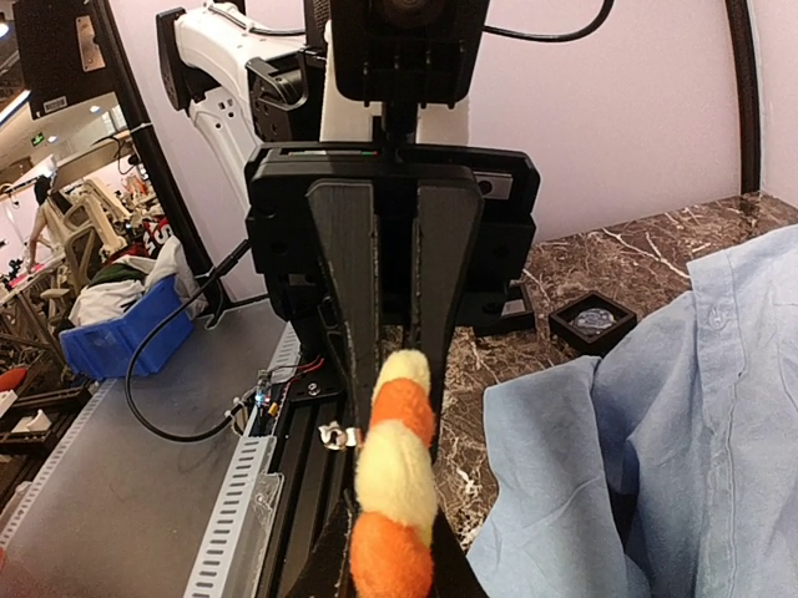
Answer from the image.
Operator: Please find the distance between the garment at (680, 420) and the gripper's fingertips.
Robot: ~7 inches
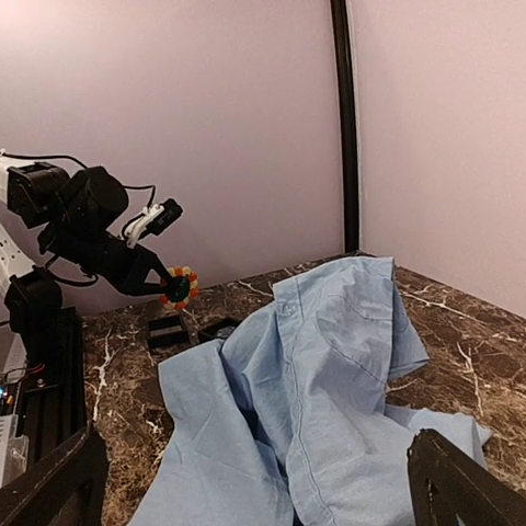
Operator: Please find the distance between the garment at (274, 455) and the gripper's fingertips.
Robot: ~10 inches
